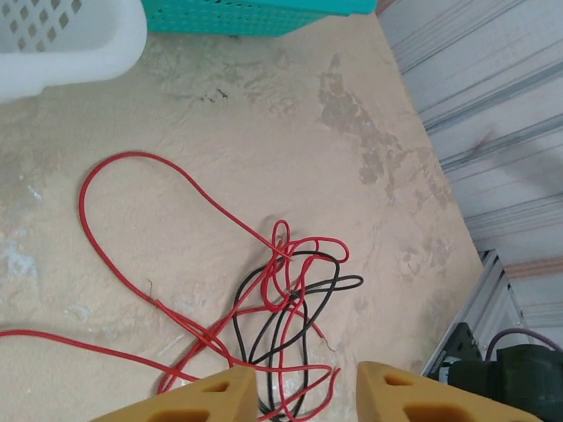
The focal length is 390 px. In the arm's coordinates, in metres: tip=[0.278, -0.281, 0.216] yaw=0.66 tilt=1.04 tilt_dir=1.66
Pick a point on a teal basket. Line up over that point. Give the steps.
Teal basket: pixel (251, 17)
Where the gripper would land: (79, 378)
Offset right in the image ≈ 0.062 m
Offset up in the image ≈ 0.286 m
Image right, in the arm's axes = (cos(yaw), sin(yaw)) = (cos(0.66), sin(0.66)) = (0.790, 0.613)
Image up, in the arm's axes = (-sin(yaw), cos(yaw)) = (-0.613, 0.790)
Move = offset right * image right + offset up * image up = 0.062 * (0.790, 0.613) + 0.286 * (-0.613, 0.790) = (-0.126, 0.264) m
Goal = tip + move = (0.278, -0.281) + (-0.126, 0.264) = (0.152, -0.017) m
Length of the move = sqrt((-0.126)^2 + 0.264^2) = 0.293 m
Lined up already (within 0.02 m)? 0.293 >= 0.02, so no
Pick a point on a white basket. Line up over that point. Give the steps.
White basket: pixel (42, 44)
Where the gripper would land: (79, 378)
Offset right in the image ≈ -0.065 m
Offset up in the image ≈ 0.179 m
Image right, in the arm's axes = (cos(yaw), sin(yaw)) = (cos(0.66), sin(0.66)) = (0.790, 0.613)
Image up, in the arm's axes = (-sin(yaw), cos(yaw)) = (-0.613, 0.790)
Move = offset right * image right + offset up * image up = -0.065 * (0.790, 0.613) + 0.179 * (-0.613, 0.790) = (-0.161, 0.102) m
Goal = tip + move = (0.278, -0.281) + (-0.161, 0.102) = (0.117, -0.179) m
Length of the move = sqrt((-0.161)^2 + 0.102^2) = 0.191 m
Lined up already (within 0.02 m)? 0.191 >= 0.02, so no
